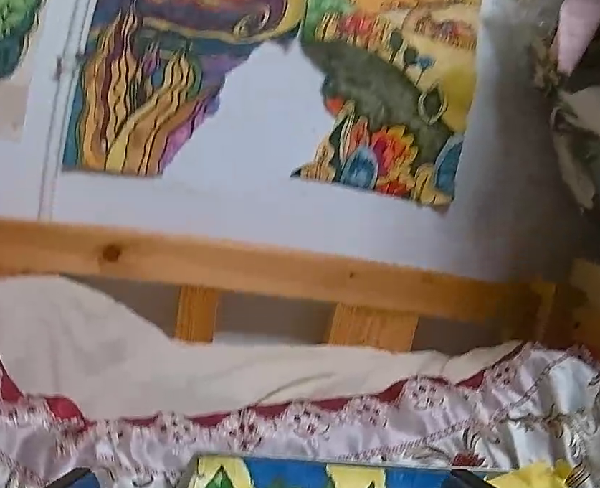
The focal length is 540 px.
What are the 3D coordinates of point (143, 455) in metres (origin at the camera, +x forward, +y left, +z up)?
(0.447, 0.145, -0.192)

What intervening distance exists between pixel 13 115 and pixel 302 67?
1.202ft

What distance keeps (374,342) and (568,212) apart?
0.416 m

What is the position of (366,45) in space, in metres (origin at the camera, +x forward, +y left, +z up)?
(0.684, -0.091, 0.271)

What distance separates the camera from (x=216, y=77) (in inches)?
25.24

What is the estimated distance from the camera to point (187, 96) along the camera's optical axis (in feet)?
2.082

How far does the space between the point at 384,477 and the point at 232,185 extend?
0.394 meters

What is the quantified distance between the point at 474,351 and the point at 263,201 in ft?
1.112

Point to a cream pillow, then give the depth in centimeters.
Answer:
(94, 333), 52.9 centimeters

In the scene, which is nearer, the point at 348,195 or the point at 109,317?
the point at 109,317

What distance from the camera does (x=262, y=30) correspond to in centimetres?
64.7

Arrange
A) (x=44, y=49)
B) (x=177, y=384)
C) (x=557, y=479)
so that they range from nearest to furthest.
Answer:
(x=557, y=479) → (x=177, y=384) → (x=44, y=49)

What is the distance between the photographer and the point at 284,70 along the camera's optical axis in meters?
0.662

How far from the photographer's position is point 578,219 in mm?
803

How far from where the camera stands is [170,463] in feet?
1.459

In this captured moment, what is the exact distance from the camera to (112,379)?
51.0 cm

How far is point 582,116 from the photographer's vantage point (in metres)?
0.611
